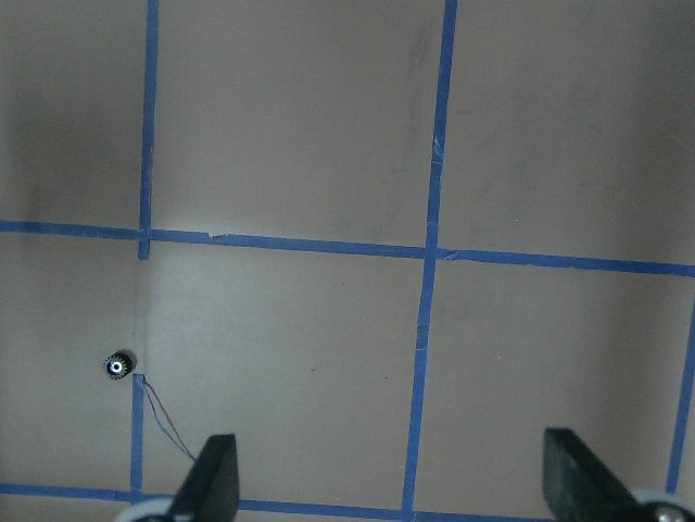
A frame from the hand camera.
How far back from the lens is the spot at column 510, row 473?
A: 81 cm
B: 26 cm
C: 46 cm
-> C: 46 cm
Give an estimate of the distance between the spot at column 264, row 459 and the spot at column 163, row 374.
A: 12 cm
B: 17 cm
-> A: 12 cm
Please compute the straight-line distance between the spot at column 571, row 501 and the spot at column 510, row 473.
A: 65 cm
B: 37 cm
-> B: 37 cm
Please tell me the depth of the spot at column 458, row 350 as seen from the camera.
A: 15 cm
B: 9 cm
C: 26 cm
D: 44 cm
-> D: 44 cm
How much extra depth does the spot at column 595, row 224 have over the spot at column 571, row 501?
A: 31 cm
B: 59 cm
-> A: 31 cm
